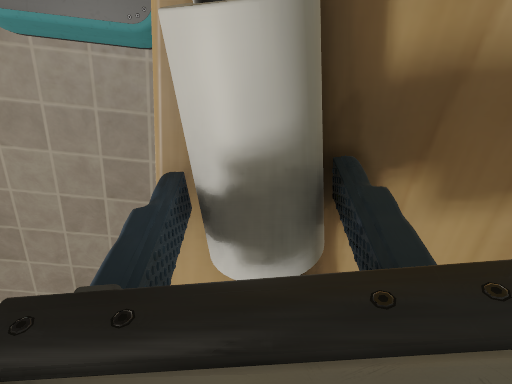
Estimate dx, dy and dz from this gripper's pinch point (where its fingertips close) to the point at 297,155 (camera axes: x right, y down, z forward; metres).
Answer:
(0.012, -0.008, -0.042)

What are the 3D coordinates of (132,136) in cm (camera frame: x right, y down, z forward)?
(-37.3, -16.7, 109.9)

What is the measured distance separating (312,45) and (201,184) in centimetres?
6.0

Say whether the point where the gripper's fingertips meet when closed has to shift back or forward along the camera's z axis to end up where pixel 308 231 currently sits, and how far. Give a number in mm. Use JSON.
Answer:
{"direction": "back", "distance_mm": 24}

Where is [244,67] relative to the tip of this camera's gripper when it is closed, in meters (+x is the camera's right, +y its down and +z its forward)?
(-0.005, -0.032, -0.061)

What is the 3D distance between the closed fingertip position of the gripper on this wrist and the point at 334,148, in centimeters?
4.0

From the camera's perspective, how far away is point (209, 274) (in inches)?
8.24

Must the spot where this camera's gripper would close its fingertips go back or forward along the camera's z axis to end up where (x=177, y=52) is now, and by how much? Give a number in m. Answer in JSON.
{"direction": "back", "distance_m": 0.054}

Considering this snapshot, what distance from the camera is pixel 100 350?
6.5 centimetres

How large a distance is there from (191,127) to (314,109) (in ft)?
0.136

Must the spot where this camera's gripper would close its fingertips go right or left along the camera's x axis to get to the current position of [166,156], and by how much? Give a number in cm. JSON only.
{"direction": "left", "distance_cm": 4.4}

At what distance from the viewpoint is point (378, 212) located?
116 millimetres

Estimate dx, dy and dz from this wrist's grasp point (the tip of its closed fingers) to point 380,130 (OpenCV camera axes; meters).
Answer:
(0.055, -0.024, 0.003)

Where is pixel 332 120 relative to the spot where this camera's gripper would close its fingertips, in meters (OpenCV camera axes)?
(0.033, -0.028, 0.000)

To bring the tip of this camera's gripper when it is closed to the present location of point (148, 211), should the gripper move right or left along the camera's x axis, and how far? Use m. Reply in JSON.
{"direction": "left", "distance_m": 0.040}

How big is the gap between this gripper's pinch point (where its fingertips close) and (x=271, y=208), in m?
0.038

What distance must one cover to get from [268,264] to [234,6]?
88mm

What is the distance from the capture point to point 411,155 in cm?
17.3

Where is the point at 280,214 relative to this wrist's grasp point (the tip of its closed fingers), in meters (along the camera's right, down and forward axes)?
(0.007, 0.012, -0.035)

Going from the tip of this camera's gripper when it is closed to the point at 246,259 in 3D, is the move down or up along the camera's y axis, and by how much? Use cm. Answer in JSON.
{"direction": "down", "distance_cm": 2.9}
